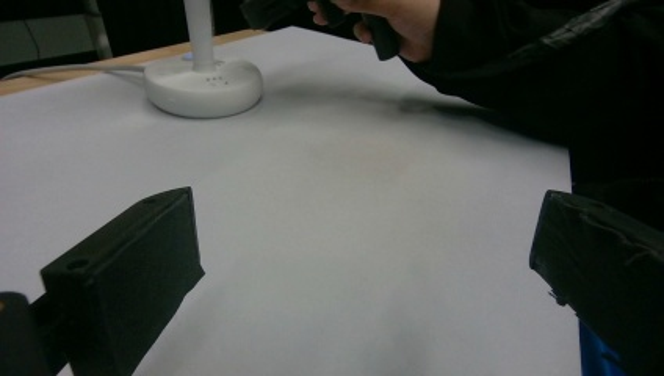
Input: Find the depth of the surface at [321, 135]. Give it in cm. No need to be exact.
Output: 33 centimeters.
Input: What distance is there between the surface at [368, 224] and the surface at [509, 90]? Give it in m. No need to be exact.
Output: 0.21 meters.
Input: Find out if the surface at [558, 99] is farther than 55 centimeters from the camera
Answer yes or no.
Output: No.
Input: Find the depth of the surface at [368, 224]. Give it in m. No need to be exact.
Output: 0.23 meters.
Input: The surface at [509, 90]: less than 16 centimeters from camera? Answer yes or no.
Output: No.
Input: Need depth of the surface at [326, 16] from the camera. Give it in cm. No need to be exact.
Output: 32 centimeters.
